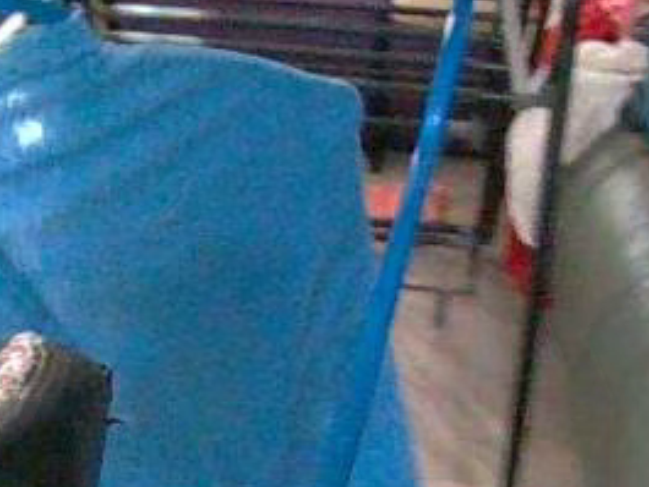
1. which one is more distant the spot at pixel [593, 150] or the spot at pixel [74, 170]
It would be the spot at pixel [593, 150].
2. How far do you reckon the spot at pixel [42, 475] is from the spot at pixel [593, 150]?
~41.1 in
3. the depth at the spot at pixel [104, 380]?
3.8 in from the camera.
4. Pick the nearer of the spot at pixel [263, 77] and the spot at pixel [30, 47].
Pretty sure it's the spot at pixel [30, 47].
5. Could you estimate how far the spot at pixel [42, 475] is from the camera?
I'd say 3.1 in.
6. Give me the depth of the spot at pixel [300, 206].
17.7 in or so.
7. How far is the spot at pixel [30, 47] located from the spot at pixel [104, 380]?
Roughly 10.8 in in a straight line.
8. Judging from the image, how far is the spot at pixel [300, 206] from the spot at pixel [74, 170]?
Looks like 4.6 in.
